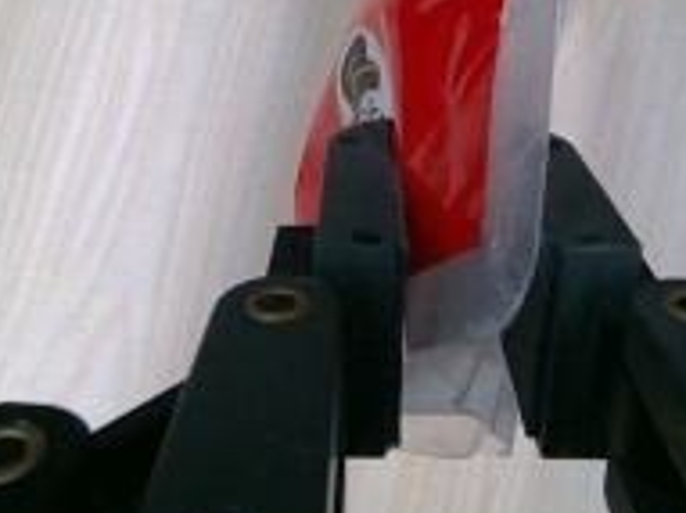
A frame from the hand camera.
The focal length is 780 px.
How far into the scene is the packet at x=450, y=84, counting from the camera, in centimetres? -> I'd estimate 9.5 cm.
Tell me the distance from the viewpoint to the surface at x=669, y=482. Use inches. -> The surface at x=669, y=482 sits about 3.0 in away.
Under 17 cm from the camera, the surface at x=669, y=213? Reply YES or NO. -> NO.
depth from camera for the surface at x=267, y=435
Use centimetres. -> I'd say 6.2 cm.
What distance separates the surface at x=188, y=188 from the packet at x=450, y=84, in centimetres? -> Straight line: 26.5 cm.
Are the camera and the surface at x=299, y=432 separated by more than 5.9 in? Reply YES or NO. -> NO.
